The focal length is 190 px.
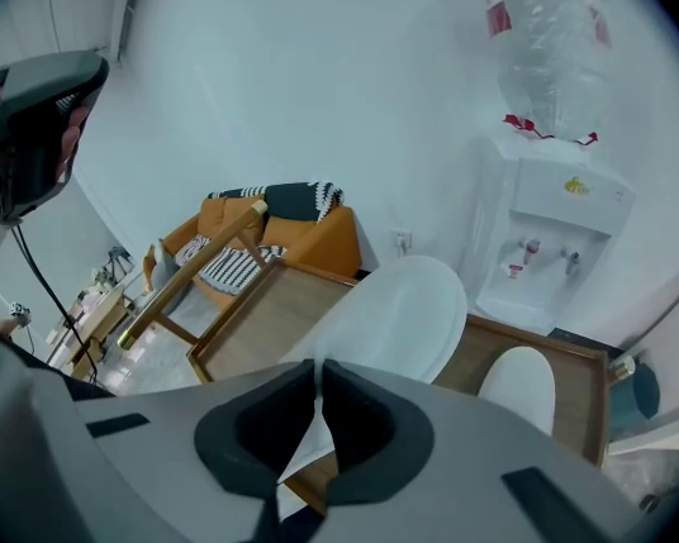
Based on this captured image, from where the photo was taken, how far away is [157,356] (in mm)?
1214

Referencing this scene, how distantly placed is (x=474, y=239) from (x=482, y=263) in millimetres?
176

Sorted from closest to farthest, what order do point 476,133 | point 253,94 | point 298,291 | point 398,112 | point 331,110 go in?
point 298,291 → point 476,133 → point 398,112 → point 331,110 → point 253,94

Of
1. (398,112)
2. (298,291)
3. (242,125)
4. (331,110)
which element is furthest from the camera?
(242,125)

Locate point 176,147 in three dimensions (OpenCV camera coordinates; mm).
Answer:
(-1657, -1304, 1346)

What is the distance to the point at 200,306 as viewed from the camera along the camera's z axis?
4.871 ft

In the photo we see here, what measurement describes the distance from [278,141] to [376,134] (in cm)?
52.4

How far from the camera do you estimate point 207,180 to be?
4.813 feet

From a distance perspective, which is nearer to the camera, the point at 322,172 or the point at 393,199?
the point at 393,199

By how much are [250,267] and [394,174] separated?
2.743 ft

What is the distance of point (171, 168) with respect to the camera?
1.686 meters

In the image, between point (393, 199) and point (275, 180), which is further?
point (275, 180)

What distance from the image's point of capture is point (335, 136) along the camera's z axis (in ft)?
2.197

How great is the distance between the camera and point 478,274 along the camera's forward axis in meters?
0.435

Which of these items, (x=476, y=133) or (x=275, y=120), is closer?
(x=476, y=133)

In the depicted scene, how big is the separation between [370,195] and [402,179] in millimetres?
163

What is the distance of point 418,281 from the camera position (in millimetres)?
147

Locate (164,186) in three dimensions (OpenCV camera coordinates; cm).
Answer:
(-213.7, -105.7, 166.3)

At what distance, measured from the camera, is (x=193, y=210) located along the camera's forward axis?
188.3cm

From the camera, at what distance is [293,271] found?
0.409 meters

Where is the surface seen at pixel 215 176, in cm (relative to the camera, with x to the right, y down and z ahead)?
(-104.7, -82.5, 133.3)

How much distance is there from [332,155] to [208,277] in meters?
0.996

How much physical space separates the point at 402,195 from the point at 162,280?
6.812ft
